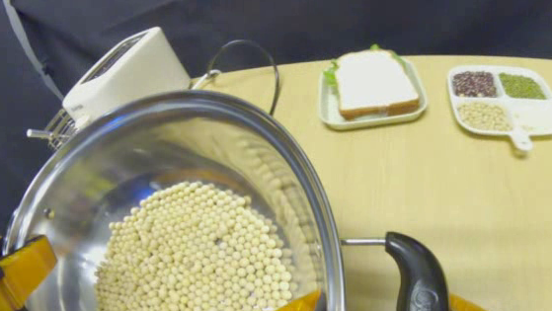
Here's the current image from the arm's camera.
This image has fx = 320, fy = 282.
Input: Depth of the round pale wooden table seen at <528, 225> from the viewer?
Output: approx. 24.4 cm
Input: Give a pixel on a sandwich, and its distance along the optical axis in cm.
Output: <372, 87>, 40.9 cm
